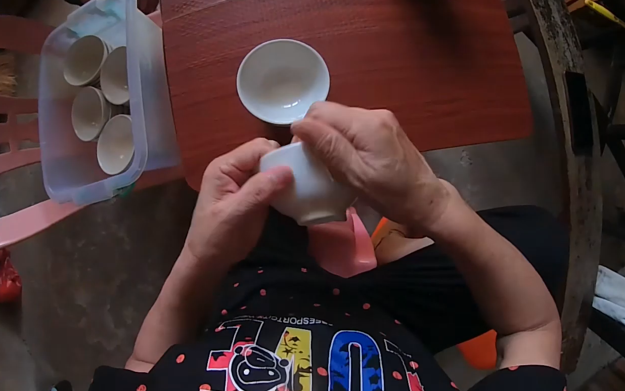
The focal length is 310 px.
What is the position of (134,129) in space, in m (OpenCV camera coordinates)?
(-0.236, -0.093, 0.359)

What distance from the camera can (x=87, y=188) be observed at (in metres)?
0.364

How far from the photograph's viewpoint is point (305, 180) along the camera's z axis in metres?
0.223

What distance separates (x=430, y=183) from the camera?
0.215 metres

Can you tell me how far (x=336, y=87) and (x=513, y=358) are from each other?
402 mm

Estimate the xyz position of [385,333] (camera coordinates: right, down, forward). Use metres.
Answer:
(0.075, 0.139, 0.287)

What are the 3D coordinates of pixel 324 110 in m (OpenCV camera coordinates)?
(0.009, -0.060, 0.213)

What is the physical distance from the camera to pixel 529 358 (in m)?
0.206

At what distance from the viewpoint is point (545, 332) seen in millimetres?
227

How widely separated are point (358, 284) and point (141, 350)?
291mm

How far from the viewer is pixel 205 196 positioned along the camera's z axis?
9.26 inches

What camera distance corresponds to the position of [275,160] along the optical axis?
230 mm

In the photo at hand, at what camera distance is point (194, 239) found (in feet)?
0.784

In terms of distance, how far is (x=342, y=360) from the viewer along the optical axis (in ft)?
0.797
